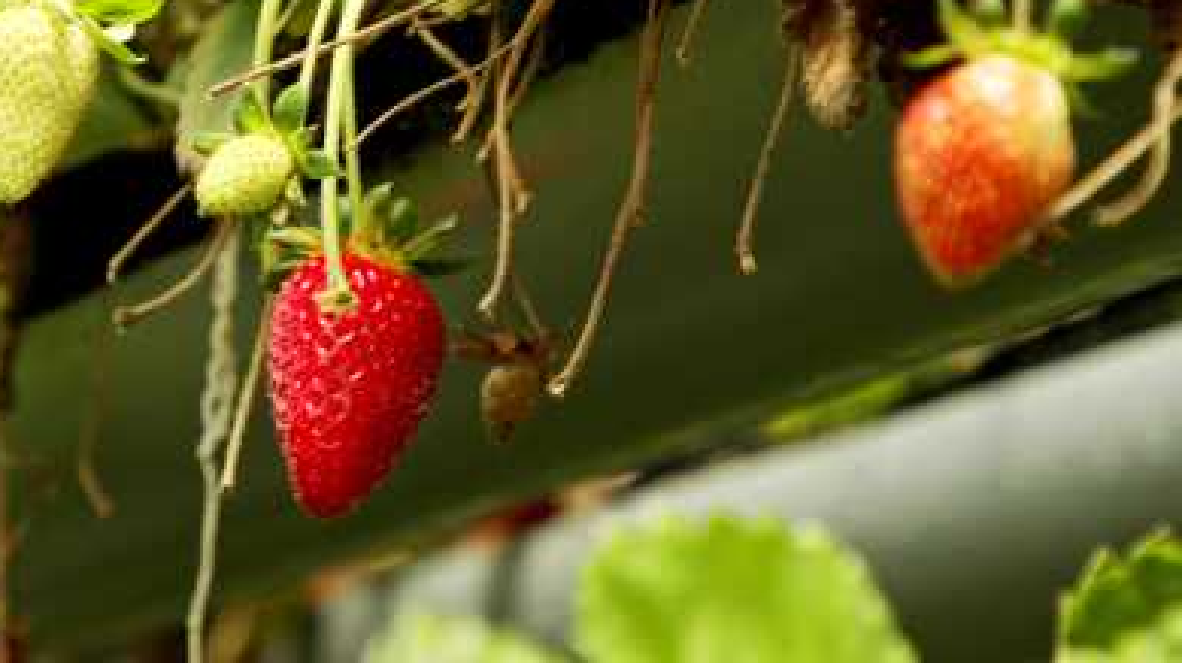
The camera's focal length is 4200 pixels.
**Could you tell me the width of the red ripe strawberry seen at (350, 376), in inches? Number only.**
0.9

**Next: overall length of the red ripe strawberry seen at (350, 376). [inches] Number only.**
1.3

**I want to know how far the red ripe strawberry seen at (350, 376) is from the camera. [inches] Number only.**
21.7

**So how far is the green strawberry stem seen at (343, 89) from the red ripe strawberry seen at (350, 376), in inches? Number only.**
1.6

